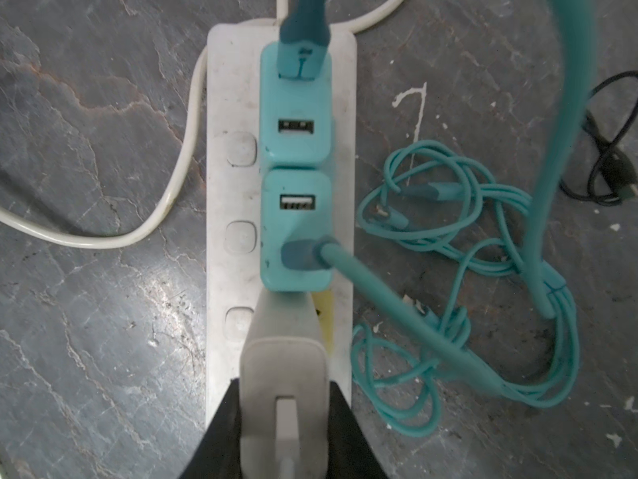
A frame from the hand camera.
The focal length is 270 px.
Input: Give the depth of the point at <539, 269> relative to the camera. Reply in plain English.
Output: The point at <539, 269> sits about 17.8 centimeters away.
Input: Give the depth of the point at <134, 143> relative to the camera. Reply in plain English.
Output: The point at <134, 143> sits about 15.2 centimeters away.
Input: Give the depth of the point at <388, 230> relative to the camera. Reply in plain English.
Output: The point at <388, 230> sits about 16.5 centimeters away.
